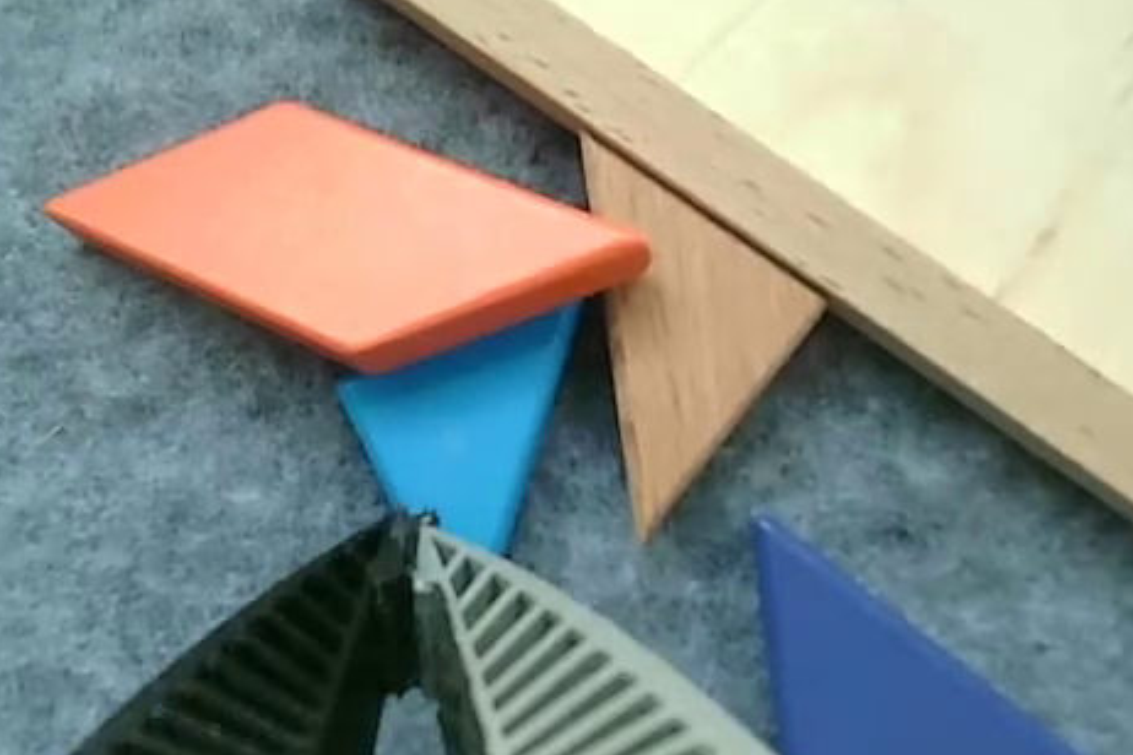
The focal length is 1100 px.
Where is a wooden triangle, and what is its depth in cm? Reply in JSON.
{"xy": [717, 317], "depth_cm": 12.0}
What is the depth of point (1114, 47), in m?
0.122
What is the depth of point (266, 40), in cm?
14.0
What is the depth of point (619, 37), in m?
0.130
